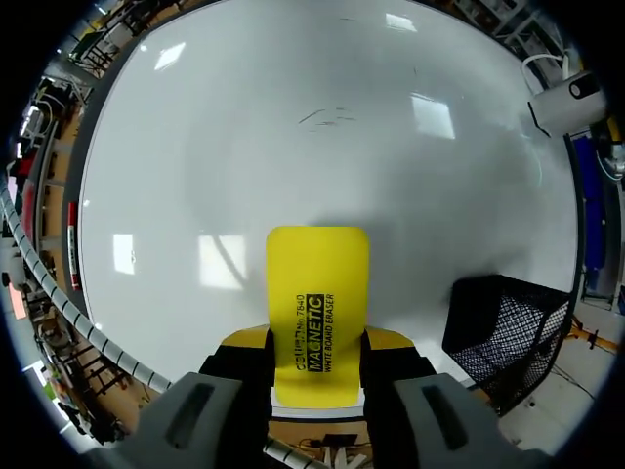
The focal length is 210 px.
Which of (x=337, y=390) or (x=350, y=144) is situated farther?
(x=350, y=144)

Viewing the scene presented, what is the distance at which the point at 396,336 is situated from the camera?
0.086 meters

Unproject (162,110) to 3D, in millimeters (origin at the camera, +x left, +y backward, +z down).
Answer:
(164, -138, -136)

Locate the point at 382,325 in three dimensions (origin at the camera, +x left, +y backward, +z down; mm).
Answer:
(-51, -147, 68)

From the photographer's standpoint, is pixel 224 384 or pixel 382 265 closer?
pixel 224 384

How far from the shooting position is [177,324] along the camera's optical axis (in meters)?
0.146

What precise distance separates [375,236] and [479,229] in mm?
105

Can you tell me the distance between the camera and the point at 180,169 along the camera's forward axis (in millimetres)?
142

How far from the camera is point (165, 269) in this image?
0.474 ft

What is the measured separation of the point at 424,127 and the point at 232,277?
0.200m

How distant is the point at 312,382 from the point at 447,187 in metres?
0.171

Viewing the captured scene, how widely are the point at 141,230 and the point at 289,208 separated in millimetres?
149

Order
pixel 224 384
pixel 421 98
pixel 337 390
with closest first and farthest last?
pixel 224 384 → pixel 337 390 → pixel 421 98

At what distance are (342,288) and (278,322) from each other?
0.114 feet

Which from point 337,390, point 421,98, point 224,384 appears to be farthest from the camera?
point 421,98

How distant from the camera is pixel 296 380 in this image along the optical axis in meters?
0.090

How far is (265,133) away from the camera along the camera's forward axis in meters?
0.141

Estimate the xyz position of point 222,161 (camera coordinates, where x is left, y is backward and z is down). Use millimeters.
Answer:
(75, -142, -61)

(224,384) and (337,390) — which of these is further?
(337,390)

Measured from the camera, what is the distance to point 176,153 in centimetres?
14.1

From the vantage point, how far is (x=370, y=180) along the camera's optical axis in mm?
143

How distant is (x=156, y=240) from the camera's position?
0.143m

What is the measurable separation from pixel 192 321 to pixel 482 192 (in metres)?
0.288
